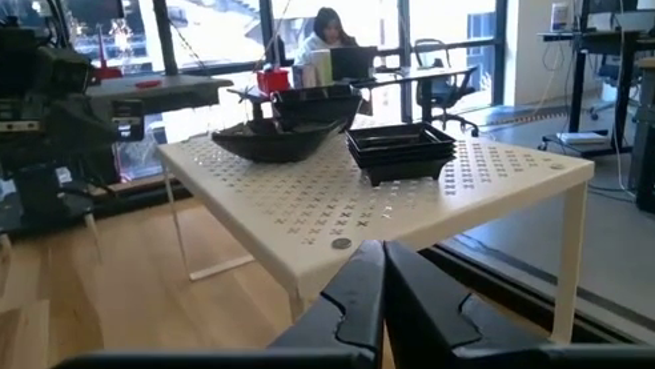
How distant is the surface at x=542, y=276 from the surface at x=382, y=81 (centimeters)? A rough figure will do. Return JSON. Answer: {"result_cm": 149}
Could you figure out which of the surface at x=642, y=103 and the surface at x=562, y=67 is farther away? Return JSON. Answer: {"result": "surface at x=562, y=67"}
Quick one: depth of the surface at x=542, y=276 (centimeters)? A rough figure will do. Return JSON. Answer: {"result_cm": 192}
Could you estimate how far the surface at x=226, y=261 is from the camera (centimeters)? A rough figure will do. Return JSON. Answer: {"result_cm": 52}
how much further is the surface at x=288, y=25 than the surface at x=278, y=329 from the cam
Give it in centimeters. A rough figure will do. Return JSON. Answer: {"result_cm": 331}
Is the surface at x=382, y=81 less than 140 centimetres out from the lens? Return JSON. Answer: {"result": false}
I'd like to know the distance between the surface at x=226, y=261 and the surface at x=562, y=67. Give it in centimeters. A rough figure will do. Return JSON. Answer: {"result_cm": 525}
